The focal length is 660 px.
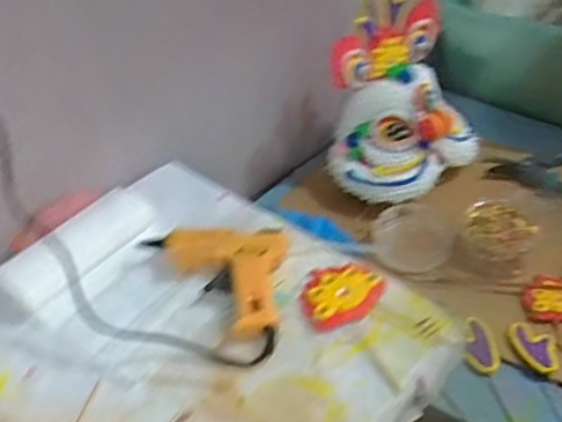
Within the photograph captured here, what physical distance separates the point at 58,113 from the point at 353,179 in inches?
15.60

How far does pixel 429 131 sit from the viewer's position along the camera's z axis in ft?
3.063

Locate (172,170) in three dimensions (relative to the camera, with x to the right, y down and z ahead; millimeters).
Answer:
(-123, -45, 776)

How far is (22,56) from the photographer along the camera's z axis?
28.33 inches

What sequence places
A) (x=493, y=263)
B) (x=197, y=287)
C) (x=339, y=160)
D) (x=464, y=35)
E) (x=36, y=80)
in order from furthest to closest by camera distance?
(x=464, y=35)
(x=339, y=160)
(x=493, y=263)
(x=36, y=80)
(x=197, y=287)

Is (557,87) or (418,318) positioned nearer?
(418,318)

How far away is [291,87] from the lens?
101.0 cm

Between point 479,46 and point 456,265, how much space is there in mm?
452

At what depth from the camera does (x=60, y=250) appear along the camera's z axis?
0.595m

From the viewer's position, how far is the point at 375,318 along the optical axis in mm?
606

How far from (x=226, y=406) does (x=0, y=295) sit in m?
0.262

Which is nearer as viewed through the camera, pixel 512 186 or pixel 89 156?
pixel 89 156

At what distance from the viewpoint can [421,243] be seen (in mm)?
881

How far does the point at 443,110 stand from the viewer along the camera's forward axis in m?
0.966

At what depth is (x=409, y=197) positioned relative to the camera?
3.061 ft

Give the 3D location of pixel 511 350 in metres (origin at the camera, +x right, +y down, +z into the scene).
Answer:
(0.274, 0.166, 0.749)

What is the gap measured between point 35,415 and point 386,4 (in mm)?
683

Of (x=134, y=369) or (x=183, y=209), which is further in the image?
(x=183, y=209)

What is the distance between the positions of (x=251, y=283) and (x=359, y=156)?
37.9cm

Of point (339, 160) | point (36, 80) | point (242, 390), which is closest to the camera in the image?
point (242, 390)

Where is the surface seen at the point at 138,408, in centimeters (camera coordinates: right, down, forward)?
(-12.1, 16.9, 56.1)

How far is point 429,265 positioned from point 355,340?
31.0 centimetres

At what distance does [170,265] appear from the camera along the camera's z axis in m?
0.678
